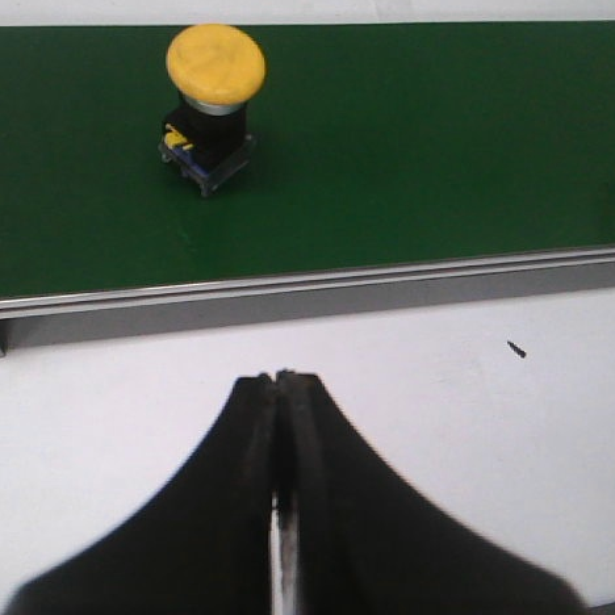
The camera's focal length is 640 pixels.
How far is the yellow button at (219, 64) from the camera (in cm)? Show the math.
True size ~ 3.7 cm
Edges: (167, 64), (264, 64)
Apparent size = 264 - 167 = 97 px
Depth = focal length * true size / apparent size = 640 * 3.7 / 97 = 24.4 cm
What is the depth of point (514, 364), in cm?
37.4
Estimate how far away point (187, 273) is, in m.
0.290
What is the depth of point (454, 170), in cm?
33.6
